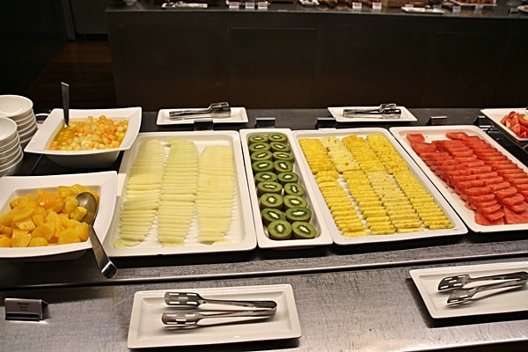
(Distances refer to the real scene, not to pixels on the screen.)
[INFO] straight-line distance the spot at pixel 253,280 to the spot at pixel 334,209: 0.33m
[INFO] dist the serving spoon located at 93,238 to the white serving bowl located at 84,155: 0.41m
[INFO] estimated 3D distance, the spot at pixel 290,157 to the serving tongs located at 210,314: 0.68m
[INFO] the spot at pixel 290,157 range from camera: 1.83m
